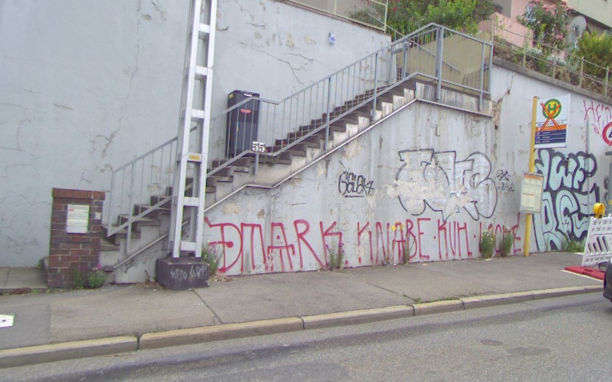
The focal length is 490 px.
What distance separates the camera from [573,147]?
13.2 meters

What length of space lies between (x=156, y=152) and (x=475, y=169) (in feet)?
22.2

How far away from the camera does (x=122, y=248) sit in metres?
6.86

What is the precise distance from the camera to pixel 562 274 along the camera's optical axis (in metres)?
8.84

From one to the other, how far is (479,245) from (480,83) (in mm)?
3561

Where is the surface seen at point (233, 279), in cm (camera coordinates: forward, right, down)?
(752, -112, 130)

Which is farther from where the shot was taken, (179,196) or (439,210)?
(439,210)

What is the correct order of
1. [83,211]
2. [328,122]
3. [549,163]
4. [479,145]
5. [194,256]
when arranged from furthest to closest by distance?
[549,163] > [479,145] > [328,122] > [194,256] > [83,211]

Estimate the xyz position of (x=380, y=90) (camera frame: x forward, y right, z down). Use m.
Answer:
(9.85, 1.48, -1.92)

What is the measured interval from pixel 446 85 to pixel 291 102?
333 cm

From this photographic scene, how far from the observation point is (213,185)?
25.5 feet

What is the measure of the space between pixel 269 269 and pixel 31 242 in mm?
3790

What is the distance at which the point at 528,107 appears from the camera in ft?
37.2

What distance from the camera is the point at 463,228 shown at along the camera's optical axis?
34.8 feet

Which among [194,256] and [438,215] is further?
[438,215]

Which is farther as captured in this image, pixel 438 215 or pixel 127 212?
pixel 438 215

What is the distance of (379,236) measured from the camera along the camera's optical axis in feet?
31.0

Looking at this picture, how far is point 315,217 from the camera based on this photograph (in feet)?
28.5

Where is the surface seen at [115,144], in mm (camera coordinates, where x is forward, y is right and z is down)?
(8397, -3289, -773)

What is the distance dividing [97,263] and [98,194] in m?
0.93

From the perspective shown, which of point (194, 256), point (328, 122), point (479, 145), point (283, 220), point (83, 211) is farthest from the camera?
point (479, 145)

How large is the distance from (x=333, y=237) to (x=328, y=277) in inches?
48.3

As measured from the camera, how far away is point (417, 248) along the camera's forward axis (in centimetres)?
988
